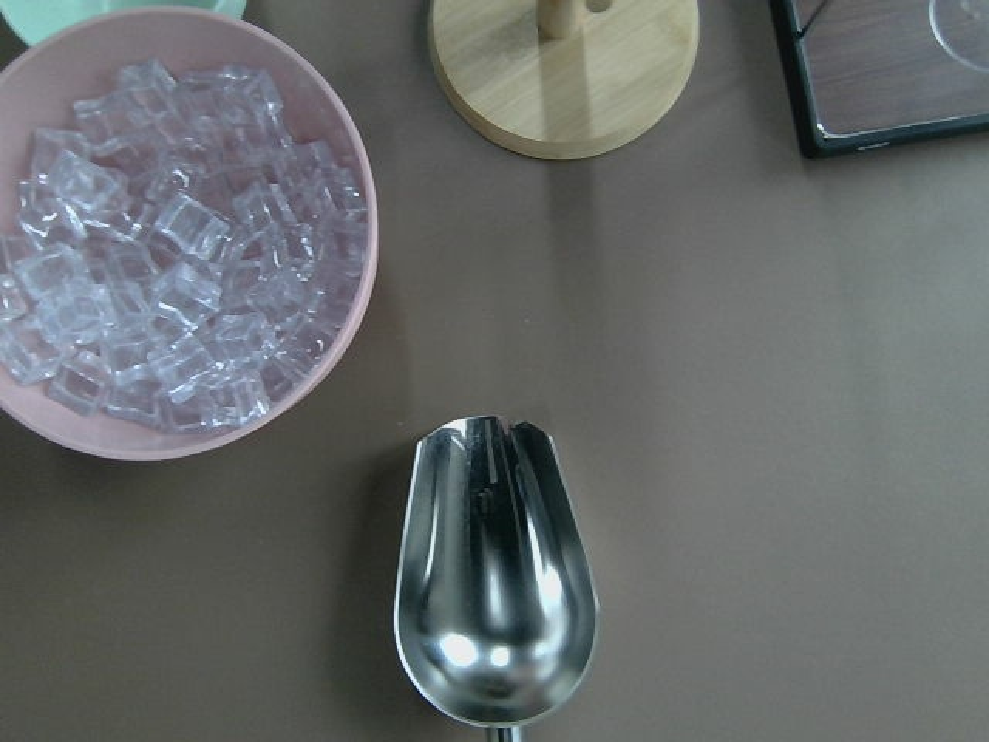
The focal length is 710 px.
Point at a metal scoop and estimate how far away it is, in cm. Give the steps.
Pixel: (496, 602)
Endpoints: (399, 569), (593, 589)
Apparent span = √((593 − 399)² + (589 − 569)²) = 195 px
Actual span ≈ 9.5 cm
Depth = focal length × actual span ÷ apparent span = 710 × 9.5 ÷ 195 = 34.6 cm
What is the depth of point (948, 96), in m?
0.386
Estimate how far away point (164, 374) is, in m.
0.336
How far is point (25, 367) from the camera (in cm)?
32.3
